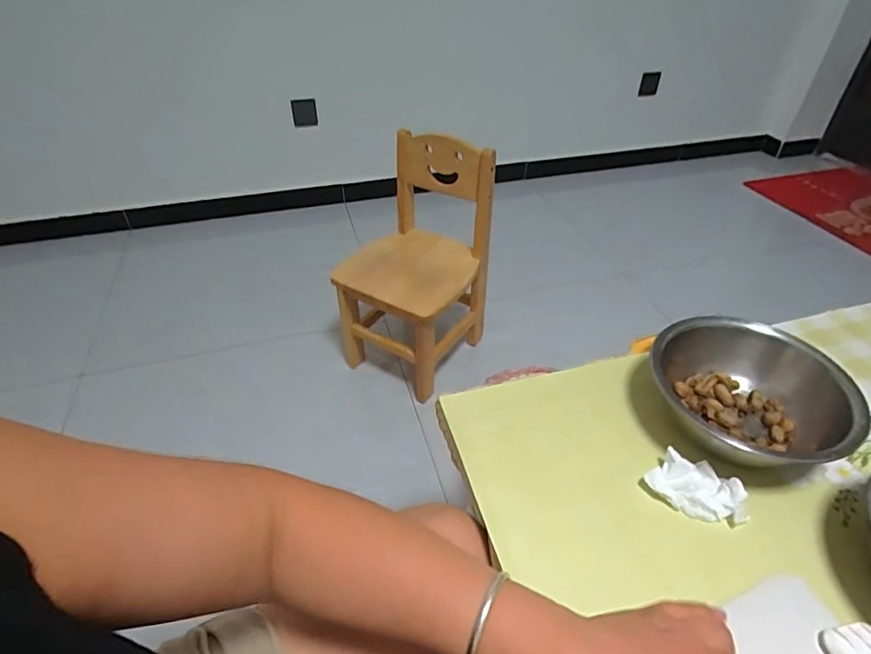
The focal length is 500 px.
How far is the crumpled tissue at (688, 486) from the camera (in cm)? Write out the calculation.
Edges: (651, 469), (747, 520)
Actual size: about 10.3 cm
Size in pixels = sqrt((747 - 651)^2 + (520 - 469)^2) = 109 px
Depth = focal length * actual size / size in pixels = 500 * 10.3 / 109 = 47.2 cm
